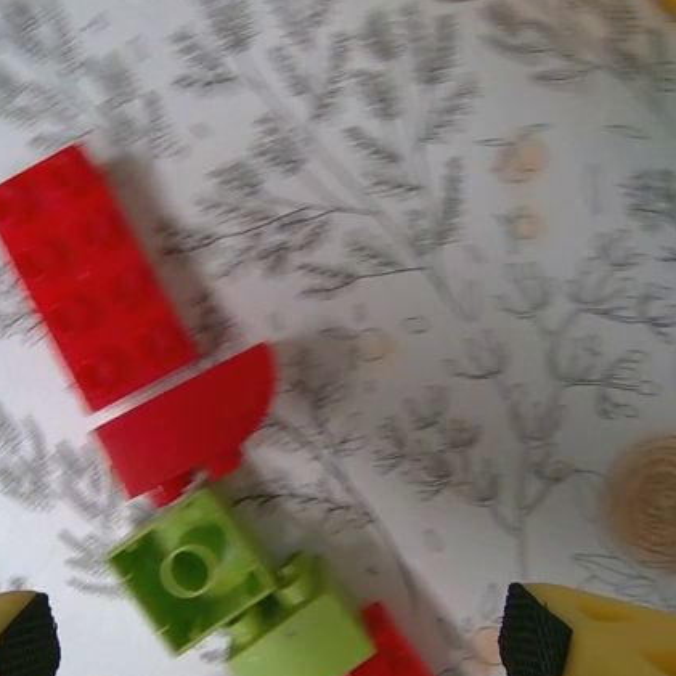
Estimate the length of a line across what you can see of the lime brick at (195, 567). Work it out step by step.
True size: about 3.3 cm
Endpoints: (142, 608), (244, 530)
Size in pixels = sqrt((244 - 142)^2 + (608 - 530)^2) = 128 px
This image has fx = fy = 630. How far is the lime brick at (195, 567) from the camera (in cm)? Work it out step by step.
Depth = focal length * true size / size in pixels = 630 * 3.3 / 128 = 16.2 cm
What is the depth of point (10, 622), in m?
0.079
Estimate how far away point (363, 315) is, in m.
0.178
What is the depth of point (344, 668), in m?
0.149
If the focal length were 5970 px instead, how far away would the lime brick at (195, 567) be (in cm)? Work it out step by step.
Depth = focal length * true size / size in pixels = 5970 * 3.3 / 128 = 153.9 cm
